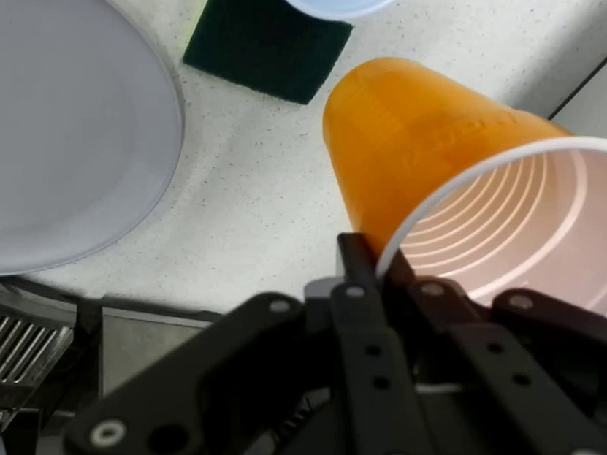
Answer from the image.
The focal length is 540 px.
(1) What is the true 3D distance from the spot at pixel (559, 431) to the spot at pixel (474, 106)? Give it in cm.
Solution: Around 10.9cm
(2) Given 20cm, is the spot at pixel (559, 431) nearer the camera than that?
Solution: Yes
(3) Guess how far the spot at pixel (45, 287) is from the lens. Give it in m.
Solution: Around 0.481m
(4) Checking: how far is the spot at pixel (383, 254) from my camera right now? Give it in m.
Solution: Around 0.149m
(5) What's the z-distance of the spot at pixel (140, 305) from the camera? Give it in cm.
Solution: Around 55.2cm
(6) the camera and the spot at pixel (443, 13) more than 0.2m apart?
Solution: Yes
